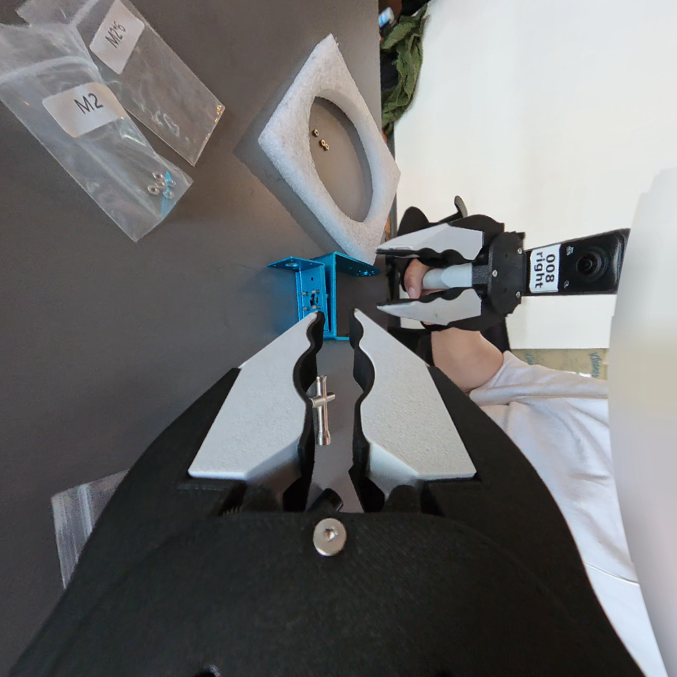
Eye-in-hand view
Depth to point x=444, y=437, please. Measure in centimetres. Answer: 7.2 centimetres.
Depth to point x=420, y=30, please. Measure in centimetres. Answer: 228.7 centimetres.
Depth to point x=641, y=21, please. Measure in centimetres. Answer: 147.6 centimetres.
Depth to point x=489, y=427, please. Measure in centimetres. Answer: 7.5 centimetres.
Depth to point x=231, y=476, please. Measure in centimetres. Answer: 6.4 centimetres.
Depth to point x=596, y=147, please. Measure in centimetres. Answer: 159.4 centimetres.
